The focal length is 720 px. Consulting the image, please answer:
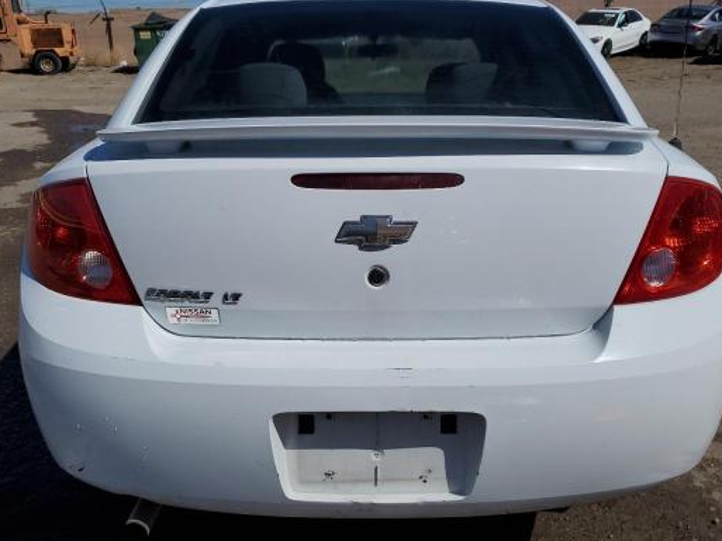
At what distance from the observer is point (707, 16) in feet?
71.7

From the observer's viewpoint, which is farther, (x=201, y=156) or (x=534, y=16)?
(x=534, y=16)

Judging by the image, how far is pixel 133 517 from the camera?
2015 millimetres

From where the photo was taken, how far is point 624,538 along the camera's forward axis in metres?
2.33

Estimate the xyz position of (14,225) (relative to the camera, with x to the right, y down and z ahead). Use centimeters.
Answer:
(-275, -36, 582)

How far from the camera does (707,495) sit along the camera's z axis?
2.51m

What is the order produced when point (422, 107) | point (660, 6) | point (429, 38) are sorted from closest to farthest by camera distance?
point (422, 107) < point (429, 38) < point (660, 6)

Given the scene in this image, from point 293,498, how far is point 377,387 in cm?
36

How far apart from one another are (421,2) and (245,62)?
73cm

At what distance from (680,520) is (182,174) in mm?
1945

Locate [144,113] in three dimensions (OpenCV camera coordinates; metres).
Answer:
(-0.67, -0.49, 2.25)

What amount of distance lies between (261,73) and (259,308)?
97 centimetres

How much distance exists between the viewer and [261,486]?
173 centimetres

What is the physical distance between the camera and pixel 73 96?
17.0 metres

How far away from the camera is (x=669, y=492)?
2537mm

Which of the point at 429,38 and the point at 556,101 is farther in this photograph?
the point at 429,38

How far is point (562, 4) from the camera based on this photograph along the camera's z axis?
45.8 meters

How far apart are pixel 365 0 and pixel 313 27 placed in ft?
0.88

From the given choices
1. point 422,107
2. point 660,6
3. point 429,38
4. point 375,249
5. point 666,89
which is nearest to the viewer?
point 375,249

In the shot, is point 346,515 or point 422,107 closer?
point 346,515

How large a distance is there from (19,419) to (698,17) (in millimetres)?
24237

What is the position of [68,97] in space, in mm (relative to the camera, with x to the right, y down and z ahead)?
(-6692, -3961, 16700)

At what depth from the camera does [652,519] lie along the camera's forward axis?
7.90 ft
